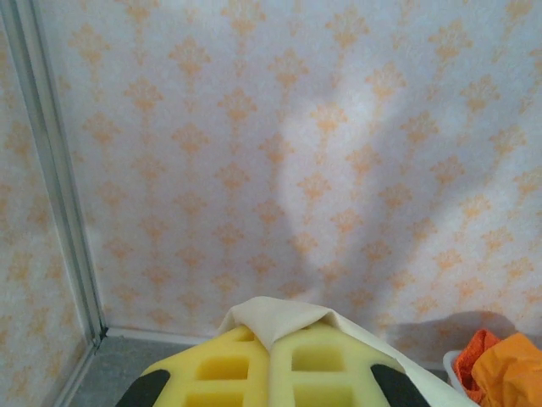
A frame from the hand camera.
Query: How far into the scene is the spot at pixel (440, 335), counting from the camera (mm)? Reply in plain English.
Result: The camera is 751 millimetres from the spot at pixel (440, 335).
Query: distance from camera to the spot at pixel (16, 258) (mm)? Reply in plain English.
Result: 498 millimetres from the camera.
Query: Range to the spot at pixel (296, 42) (mm)? Reply in plain English.
Result: 462 millimetres, roughly.
Query: Let me know the depth of the spot at pixel (285, 106). I need it in mm. Reply in plain English.
Result: Somewhere near 507 millimetres.
Query: What's the distance from my viewpoint to the spot at pixel (475, 214) (mm)? Reply in plain English.
Result: Around 589 millimetres.
Query: How long would a straight line from the spot at pixel (351, 352) to the spot at pixel (285, 106) be (mm)? Reply in plain English.
Result: 474 millimetres
Query: At what distance from the camera does the spot at pixel (351, 352) appear (mm)? Reply in plain English.
Result: Looks like 68 millimetres.
